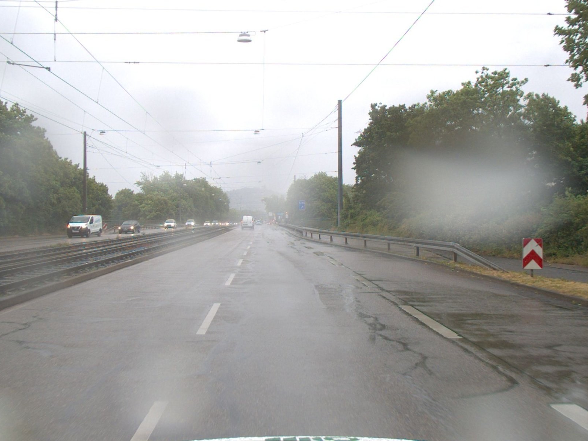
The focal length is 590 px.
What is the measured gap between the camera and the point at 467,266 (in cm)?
1921

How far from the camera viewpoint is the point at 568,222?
2111 centimetres

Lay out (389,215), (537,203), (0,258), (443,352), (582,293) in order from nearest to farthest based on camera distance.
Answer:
(443,352), (582,293), (0,258), (537,203), (389,215)

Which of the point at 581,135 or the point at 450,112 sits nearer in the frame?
the point at 581,135

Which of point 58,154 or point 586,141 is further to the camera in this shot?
point 58,154

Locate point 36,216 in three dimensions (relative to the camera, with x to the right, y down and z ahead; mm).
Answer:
(-25741, -394, 58785)

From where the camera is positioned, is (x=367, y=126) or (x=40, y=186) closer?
(x=367, y=126)

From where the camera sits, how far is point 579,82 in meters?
15.2

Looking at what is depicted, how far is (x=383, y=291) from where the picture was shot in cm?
1323

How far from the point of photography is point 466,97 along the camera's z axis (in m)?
34.2

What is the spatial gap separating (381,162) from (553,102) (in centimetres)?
1881

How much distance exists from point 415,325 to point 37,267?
12.9 meters

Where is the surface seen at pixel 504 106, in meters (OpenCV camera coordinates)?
(13.09, -6.75, 37.22)

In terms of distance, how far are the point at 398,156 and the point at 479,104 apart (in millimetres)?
13418

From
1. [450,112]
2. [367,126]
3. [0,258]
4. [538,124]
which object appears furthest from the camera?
[367,126]

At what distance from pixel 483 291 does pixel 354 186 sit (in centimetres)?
3570

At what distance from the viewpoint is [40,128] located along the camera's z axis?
65871 millimetres

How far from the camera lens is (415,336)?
818 centimetres

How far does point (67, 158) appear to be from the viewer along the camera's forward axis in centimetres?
7599

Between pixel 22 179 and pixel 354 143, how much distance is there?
29.7 m

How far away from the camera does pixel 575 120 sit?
2969 cm

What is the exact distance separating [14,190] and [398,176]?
1325 inches

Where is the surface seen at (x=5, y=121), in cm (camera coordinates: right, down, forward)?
(-2647, -868, 5377)
